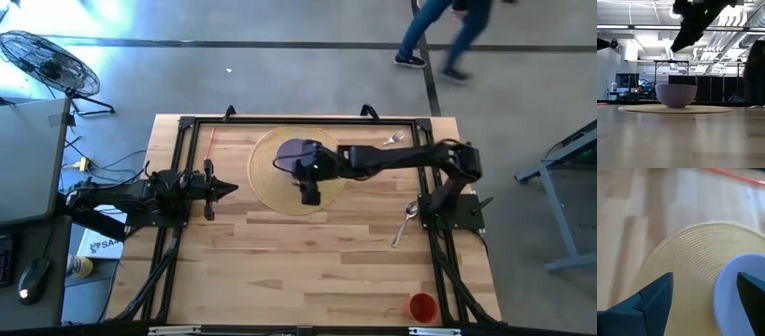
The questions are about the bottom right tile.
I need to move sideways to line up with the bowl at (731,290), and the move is 5.6 cm to the right.
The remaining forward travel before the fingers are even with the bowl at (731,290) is 12.3 cm.
